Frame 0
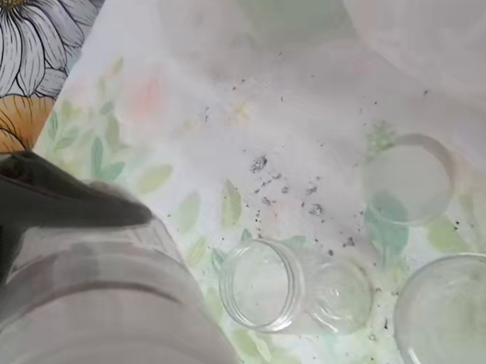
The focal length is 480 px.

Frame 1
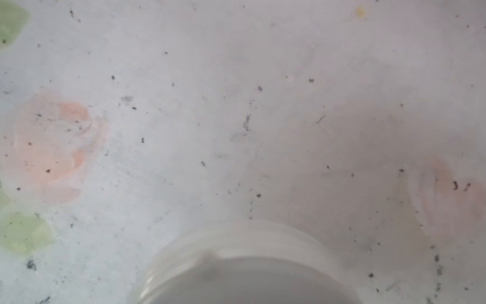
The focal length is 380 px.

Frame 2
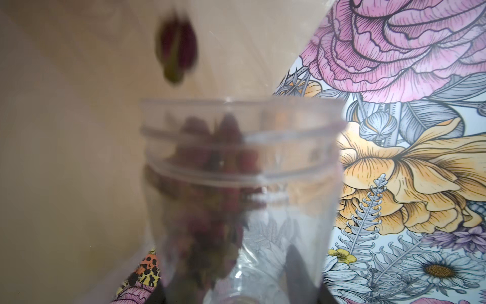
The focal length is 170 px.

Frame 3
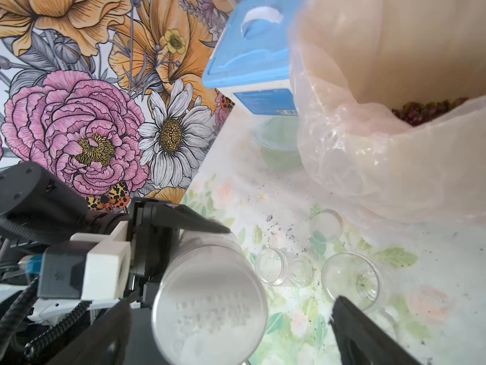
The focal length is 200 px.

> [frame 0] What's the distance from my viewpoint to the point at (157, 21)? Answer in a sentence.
The point at (157, 21) has a depth from the camera of 579 millimetres.
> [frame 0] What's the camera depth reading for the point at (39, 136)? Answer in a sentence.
The image puts the point at (39, 136) at a depth of 707 millimetres.
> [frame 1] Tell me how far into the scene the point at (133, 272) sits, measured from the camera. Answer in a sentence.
In camera coordinates, the point at (133, 272) has a depth of 166 millimetres.
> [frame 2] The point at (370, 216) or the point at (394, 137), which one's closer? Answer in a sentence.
Of the point at (394, 137) and the point at (370, 216), the shallower in depth is the point at (394, 137).
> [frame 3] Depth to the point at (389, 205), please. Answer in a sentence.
The point at (389, 205) lies at roughly 172 millimetres from the camera.
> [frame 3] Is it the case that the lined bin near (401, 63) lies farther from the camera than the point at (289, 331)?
No
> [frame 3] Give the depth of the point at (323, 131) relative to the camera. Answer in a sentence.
By my estimate, the point at (323, 131) is 164 millimetres from the camera.
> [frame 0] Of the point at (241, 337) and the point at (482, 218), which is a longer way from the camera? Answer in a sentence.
Of the point at (241, 337) and the point at (482, 218), the more distant from the viewpoint is the point at (241, 337).
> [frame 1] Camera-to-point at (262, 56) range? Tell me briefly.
The camera depth at the point at (262, 56) is 166 millimetres.
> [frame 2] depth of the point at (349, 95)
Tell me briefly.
The point at (349, 95) sits 291 millimetres from the camera.
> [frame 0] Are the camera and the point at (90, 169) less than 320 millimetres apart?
No
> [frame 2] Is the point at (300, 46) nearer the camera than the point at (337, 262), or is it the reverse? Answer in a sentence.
Of the point at (300, 46) and the point at (337, 262), the camera is closer to the point at (300, 46).
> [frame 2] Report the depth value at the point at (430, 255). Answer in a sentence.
Seen from the camera, the point at (430, 255) lies at a depth of 371 millimetres.
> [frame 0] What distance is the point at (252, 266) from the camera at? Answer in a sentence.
The camera sees the point at (252, 266) at a depth of 448 millimetres.
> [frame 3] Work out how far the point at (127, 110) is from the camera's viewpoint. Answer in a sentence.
The point at (127, 110) lies at roughly 560 millimetres from the camera.
